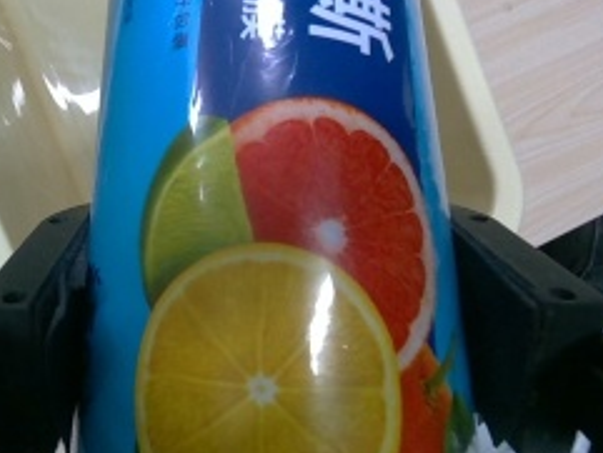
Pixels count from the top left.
1. Which is further off, the spot at pixel column 23, row 116 or the spot at pixel column 361, row 121?
A) the spot at pixel column 361, row 121
B) the spot at pixel column 23, row 116
B
2. Length of the straight line joining the spot at pixel column 268, row 186 and the spot at pixel column 23, row 116?
A) 48.4 cm
B) 22.1 cm
B
3. At what distance from the camera does the spot at pixel column 421, row 138 appear?
A) 8.1 cm
B) 4.0 cm
C) 2.0 cm
D) 1.0 cm
A
4. is the camera less than 10 cm away from the spot at pixel column 329, row 276
A) No
B) Yes
B
5. Between the spot at pixel column 449, row 88 and the spot at pixel column 421, row 138, what's the distance?
A) 11.8 cm
B) 24.4 cm
C) 2.8 cm
D) 5.7 cm
A
